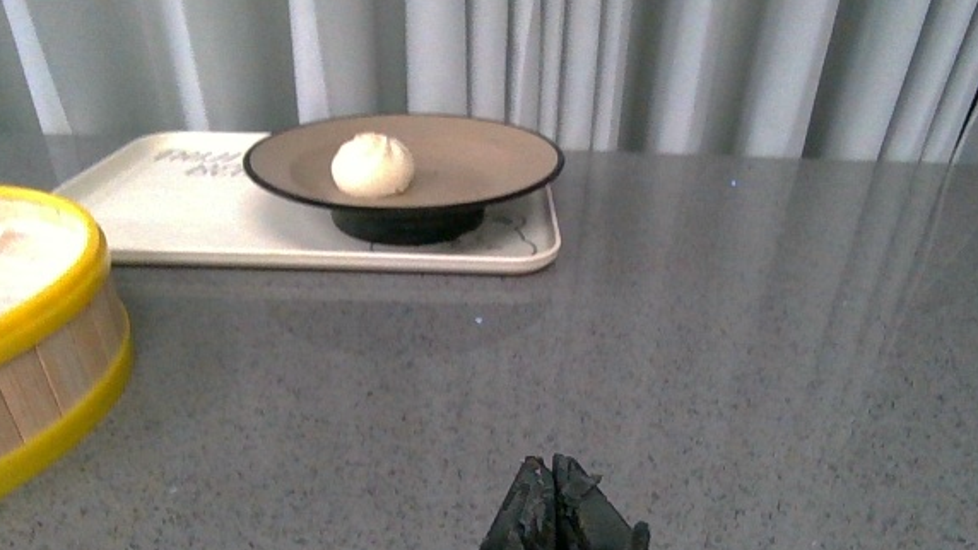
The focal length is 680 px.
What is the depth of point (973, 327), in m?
0.392
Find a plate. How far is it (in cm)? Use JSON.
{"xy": [477, 157], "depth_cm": 56.1}
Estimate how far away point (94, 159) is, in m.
0.655
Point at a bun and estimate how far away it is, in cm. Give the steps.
Position in the image: (371, 164)
Edges: (330, 165), (414, 165)
Span in the image = 414 - 330 = 84 px
True span: about 6.0 cm
Depth = focal length * true span / span in the image = 680 * 6.0 / 84 = 48.6 cm
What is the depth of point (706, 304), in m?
0.414
